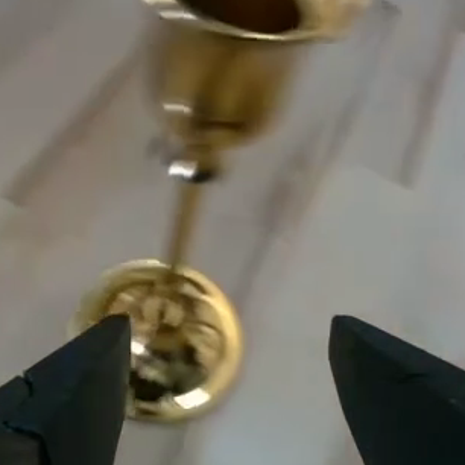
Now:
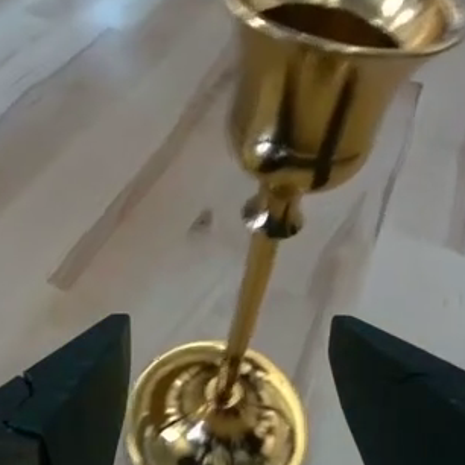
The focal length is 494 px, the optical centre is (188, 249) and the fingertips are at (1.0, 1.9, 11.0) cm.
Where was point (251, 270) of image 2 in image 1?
[180, 208]
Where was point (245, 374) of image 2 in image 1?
[184, 294]
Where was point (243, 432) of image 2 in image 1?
[181, 345]
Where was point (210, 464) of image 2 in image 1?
[151, 373]
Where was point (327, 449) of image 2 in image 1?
[259, 360]
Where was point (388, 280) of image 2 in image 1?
[336, 210]
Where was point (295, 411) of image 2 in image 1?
[230, 326]
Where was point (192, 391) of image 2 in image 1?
[135, 306]
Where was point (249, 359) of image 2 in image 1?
[190, 280]
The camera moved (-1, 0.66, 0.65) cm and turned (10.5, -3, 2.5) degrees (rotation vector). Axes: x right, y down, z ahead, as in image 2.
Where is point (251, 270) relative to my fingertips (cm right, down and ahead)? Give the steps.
Match in image 1: (180, 208)
Lens distortion: small
With the camera's turn undone = (180, 208) rotated by (-10.5, 3, -2.5) degrees = (206, 299)
Parallax in x = 206 - 251 = -45 px
Pixels from centre = 206 - 188 = 18 px
Depth = (focal length · move right - pixels from centre · move ahead) / parallax = (494 · (-1) - 18 · 0.65) / (-45) = (-494 - 11.7) / (-45) = -505.7 / (-45) = 11.2 cm
Right of the camera = (x - centre x) · depth / focal length = (251 - 188) · 11.2 / 494 = 1.4 cm
Down from the camera = (y - centre y) · depth / focal length = (270 - 249) · 11.2 / 494 = 0.5 cm
Offset = (right, down, depth) - fingertips = (1.4, 0.5, 11.2) - (1.0, 1.9, 11.0) = (0.4, -1.4, 0.2) cm
Between the fingers? maybe
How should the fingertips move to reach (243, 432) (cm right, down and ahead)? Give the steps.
Match in image 1: (181, 345)
Lens distortion: small
With the camera's turn undone = (181, 345) rotated by (-10.5, 3, -2.5) degrees = (214, 443)
Parallax in x = 214 - 243 = -29 px
Pixels from centre = 214 - 188 = 26 px
Depth = (focal length · move right - pixels from centre · move ahead) / parallax = (494 · (-1) - 26 · 0.65) / (-29) = (-494 - 16.9) / (-29) = -510.9 / (-29) = 17.6 cm
Right of the camera = (x - centre x) · depth / focal length = (243 - 188) · 17.6 / 494 = 2.0 cm
Down from the camera = (y - centre y) · depth / focal length = (432 - 249) · 17.6 / 494 = 6.5 cm
Offset = (right, down, depth) - fingertips = (2.0, 6.5, 17.6) - (1.0, 1.9, 11.0) = (1.0, 4.6, 6.6) cm
Between the fingers? no
